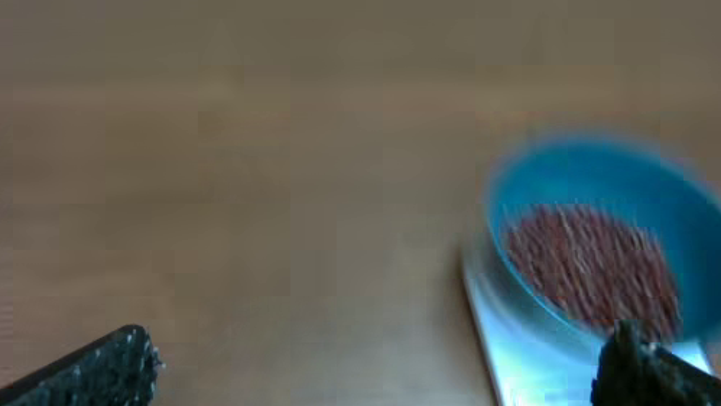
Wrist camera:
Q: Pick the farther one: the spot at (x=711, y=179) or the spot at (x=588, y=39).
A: That would be the spot at (x=588, y=39).
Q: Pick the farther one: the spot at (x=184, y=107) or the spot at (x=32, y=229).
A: That would be the spot at (x=184, y=107).
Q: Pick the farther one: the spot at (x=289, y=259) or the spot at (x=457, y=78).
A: That would be the spot at (x=457, y=78).
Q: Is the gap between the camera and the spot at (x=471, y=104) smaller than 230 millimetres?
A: no
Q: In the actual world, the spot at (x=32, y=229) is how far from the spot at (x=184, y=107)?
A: approx 177 millimetres
